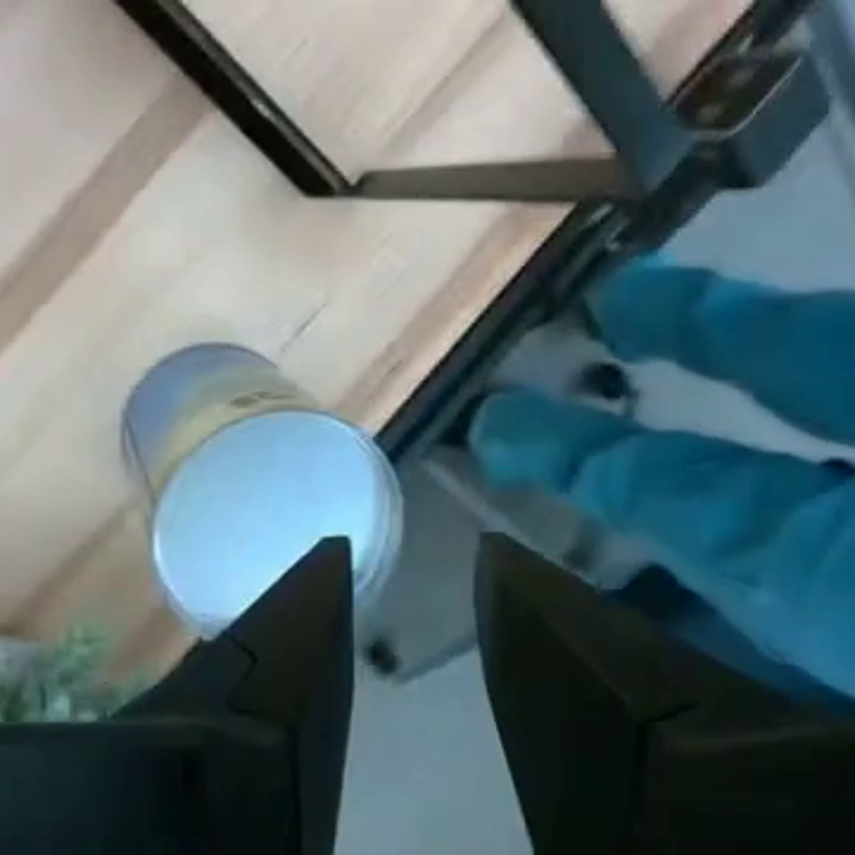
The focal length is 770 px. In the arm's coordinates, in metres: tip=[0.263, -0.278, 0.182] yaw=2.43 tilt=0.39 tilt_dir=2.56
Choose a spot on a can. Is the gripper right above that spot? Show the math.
Can: at (264, 476)
Where the gripper would land: (231, 399)
Gap right in the image: about 0.004 m
Gap up in the image: about -0.017 m
Image right, in the arm's axes = (cos(yaw), sin(yaw)) = (cos(2.43), sin(2.43)) = (-0.757, 0.653)
Image up, in the arm's axes = (-sin(yaw), cos(yaw)) = (-0.653, -0.757)
Move = gap right * image right + gap up * image up = 0.004 * (-0.757, 0.653) + (-0.017) * (-0.653, -0.757) = (0.008, 0.015) m
New position = tip + move = (0.263, -0.278) + (0.008, 0.015) = (0.271, -0.263) m
Distance to move = sqrt(0.008^2 + 0.015^2) = 0.017 m
Lined up (within 0.02 m)? 0.017 < 0.02, so yes
